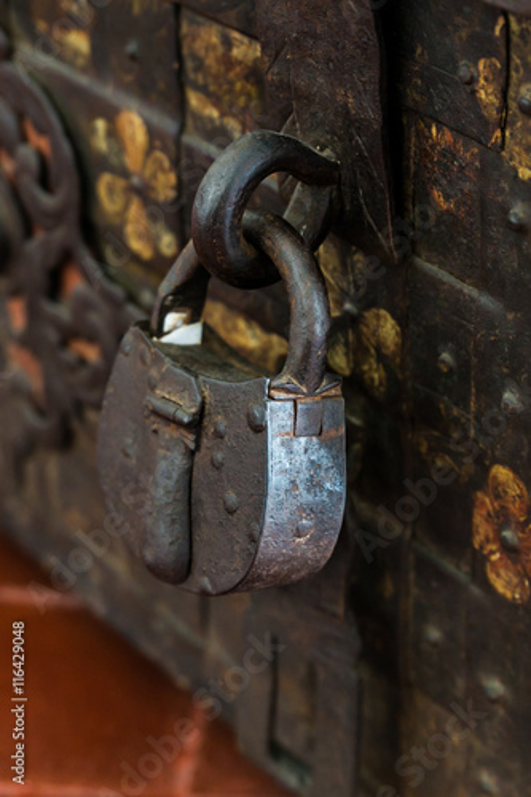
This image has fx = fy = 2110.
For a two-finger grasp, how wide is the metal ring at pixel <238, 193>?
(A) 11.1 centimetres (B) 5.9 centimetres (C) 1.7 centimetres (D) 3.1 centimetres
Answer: B
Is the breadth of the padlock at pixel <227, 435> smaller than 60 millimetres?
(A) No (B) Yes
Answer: A
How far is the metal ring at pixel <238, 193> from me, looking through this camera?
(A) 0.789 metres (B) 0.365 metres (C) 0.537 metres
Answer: A
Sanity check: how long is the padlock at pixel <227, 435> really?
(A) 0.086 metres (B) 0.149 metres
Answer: B
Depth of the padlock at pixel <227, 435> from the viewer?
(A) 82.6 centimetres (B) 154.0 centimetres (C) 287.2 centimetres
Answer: A
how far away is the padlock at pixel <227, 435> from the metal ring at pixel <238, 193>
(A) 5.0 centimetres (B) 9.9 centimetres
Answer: B
